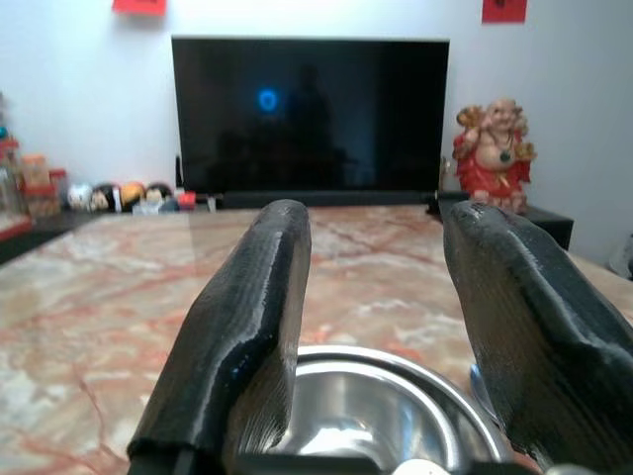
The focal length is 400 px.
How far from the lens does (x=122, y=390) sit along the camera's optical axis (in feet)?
1.039

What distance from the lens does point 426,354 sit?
0.355m

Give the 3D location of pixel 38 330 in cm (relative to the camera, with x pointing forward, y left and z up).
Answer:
(41.4, 28.8, -10.6)

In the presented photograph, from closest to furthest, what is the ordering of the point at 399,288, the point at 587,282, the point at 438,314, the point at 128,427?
the point at 587,282 < the point at 128,427 < the point at 438,314 < the point at 399,288

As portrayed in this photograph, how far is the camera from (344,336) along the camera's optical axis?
38.9 centimetres

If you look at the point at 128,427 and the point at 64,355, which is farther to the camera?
the point at 64,355

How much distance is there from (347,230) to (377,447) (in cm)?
55.6

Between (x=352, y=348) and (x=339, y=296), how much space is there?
19.5 centimetres

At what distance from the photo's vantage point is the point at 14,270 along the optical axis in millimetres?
589

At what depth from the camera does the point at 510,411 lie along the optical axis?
0.228 ft

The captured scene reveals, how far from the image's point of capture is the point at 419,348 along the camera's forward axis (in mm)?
366

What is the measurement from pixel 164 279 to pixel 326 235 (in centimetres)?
30.7

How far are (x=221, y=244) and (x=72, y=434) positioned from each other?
0.437 metres

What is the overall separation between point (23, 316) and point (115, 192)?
4.496ft

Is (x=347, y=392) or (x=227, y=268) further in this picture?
(x=347, y=392)

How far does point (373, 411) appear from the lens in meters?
0.241

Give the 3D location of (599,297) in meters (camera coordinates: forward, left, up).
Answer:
(0.060, -0.044, -0.010)

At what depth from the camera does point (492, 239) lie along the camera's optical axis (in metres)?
0.075

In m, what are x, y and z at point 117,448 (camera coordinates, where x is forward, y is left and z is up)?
(0.260, 0.129, -0.145)

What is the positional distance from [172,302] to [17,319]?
0.164m

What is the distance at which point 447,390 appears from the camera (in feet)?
0.794

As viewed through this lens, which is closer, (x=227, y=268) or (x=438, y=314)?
(x=227, y=268)

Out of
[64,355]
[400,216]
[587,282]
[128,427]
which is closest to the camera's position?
[587,282]
